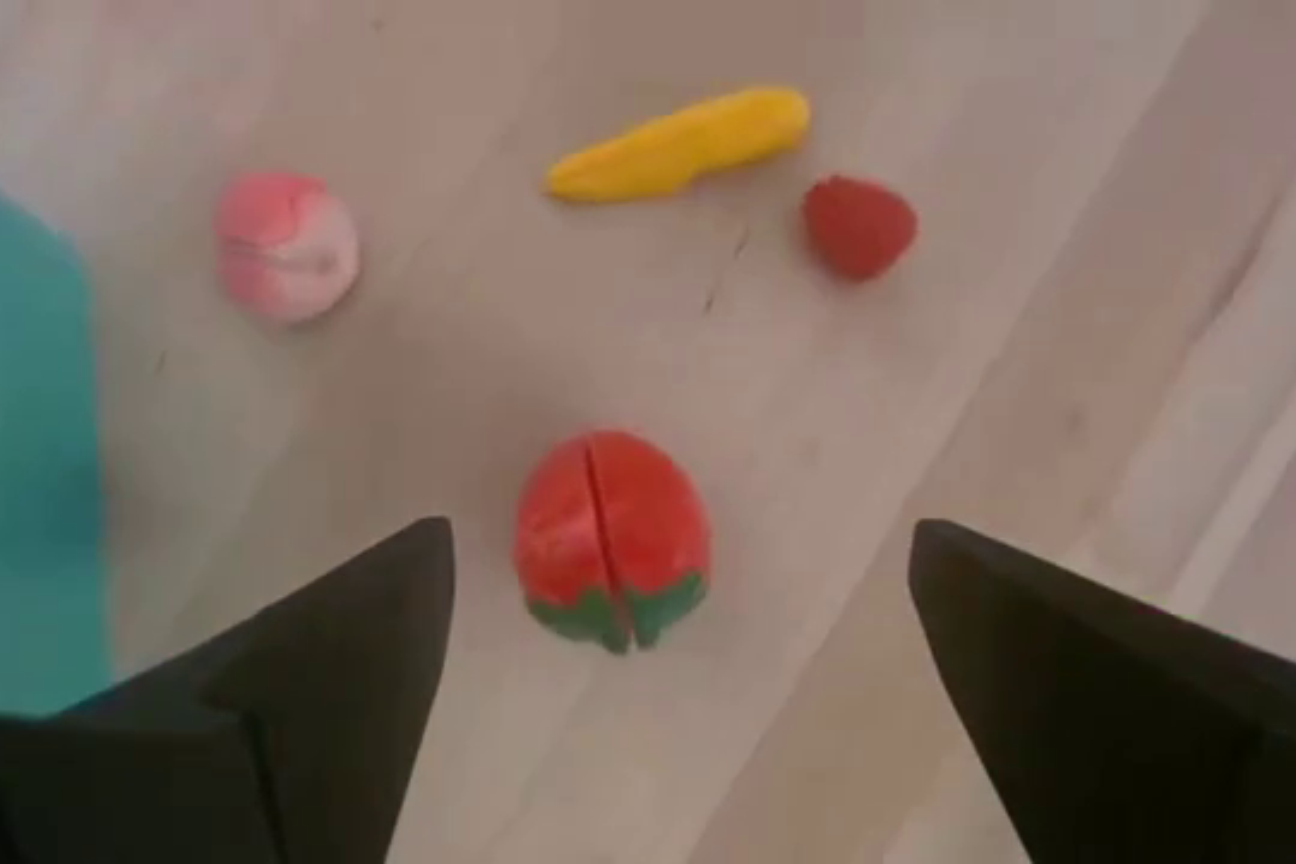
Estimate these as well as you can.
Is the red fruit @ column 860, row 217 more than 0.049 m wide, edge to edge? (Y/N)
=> N.
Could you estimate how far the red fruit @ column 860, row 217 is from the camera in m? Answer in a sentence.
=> Looking through the camera, the red fruit @ column 860, row 217 is about 0.183 m away.
